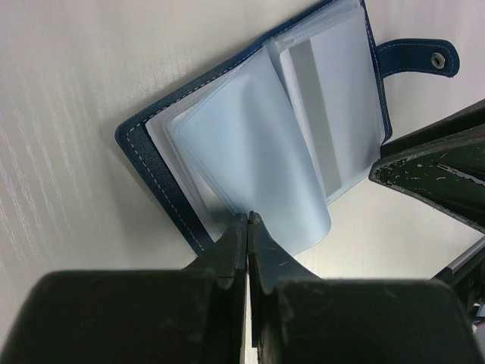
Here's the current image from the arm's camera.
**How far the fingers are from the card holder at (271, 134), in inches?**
Approx. 1.7 inches

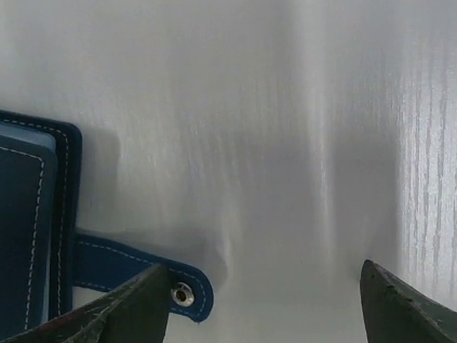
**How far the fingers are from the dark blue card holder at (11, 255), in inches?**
Approx. 3.4 inches

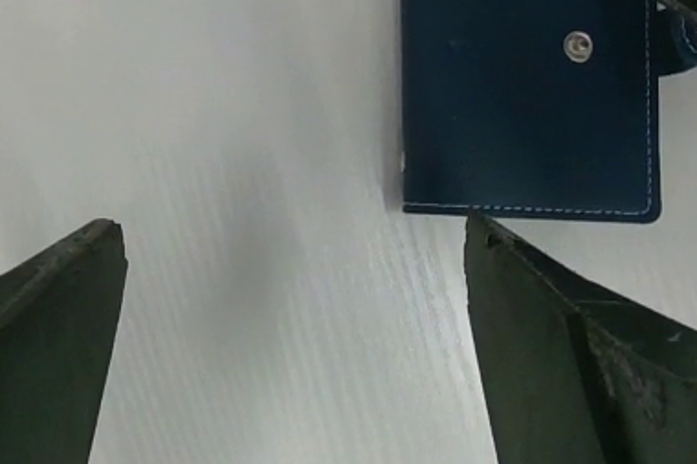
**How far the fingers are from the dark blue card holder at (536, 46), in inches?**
Approx. 4.3 inches

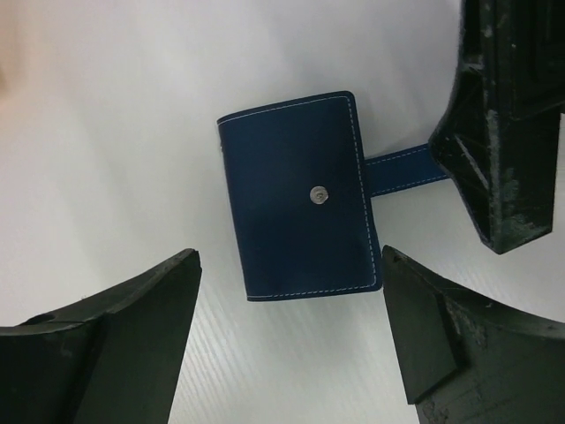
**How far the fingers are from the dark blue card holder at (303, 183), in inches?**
Approx. 1.8 inches

